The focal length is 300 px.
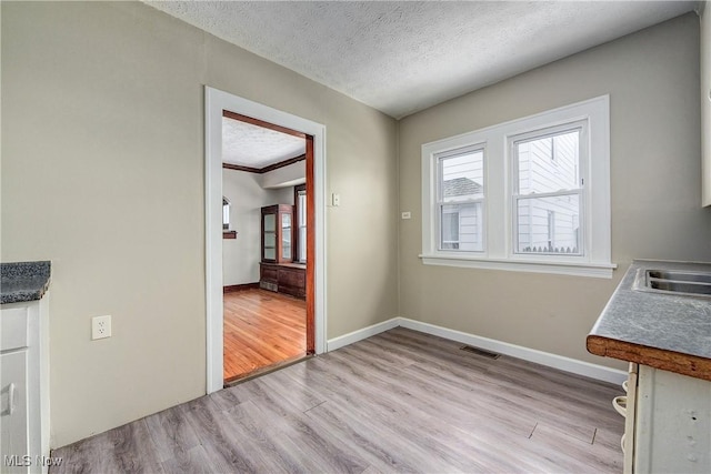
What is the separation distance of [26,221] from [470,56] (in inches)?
118

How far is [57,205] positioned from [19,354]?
0.79 m

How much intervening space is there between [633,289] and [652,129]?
1.62 m

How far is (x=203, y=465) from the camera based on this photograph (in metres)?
1.45

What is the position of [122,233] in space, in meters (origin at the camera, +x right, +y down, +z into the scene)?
(-1.36, -0.02, 1.75)

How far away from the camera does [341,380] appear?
2.30 m

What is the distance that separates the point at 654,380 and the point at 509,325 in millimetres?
2326

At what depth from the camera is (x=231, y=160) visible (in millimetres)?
5535

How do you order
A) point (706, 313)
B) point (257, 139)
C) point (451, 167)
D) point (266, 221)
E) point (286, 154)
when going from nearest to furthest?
point (706, 313)
point (451, 167)
point (257, 139)
point (286, 154)
point (266, 221)

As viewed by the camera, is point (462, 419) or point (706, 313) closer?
point (706, 313)

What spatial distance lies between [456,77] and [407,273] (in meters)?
2.10

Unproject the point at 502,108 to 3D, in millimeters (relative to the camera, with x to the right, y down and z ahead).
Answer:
(1355, -1187, 2754)

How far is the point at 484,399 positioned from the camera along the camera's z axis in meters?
2.02

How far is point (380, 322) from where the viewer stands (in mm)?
3404

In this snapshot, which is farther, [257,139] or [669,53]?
[257,139]

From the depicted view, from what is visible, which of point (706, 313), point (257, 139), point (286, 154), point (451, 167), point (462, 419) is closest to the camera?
point (706, 313)

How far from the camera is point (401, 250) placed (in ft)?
12.0

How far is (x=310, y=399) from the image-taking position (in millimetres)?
2039

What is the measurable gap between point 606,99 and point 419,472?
2.76 meters

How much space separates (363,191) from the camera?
127 inches

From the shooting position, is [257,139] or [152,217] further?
[257,139]

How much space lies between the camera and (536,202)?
8.69 ft

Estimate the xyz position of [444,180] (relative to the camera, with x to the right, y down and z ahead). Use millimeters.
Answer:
(987, -625, 3301)
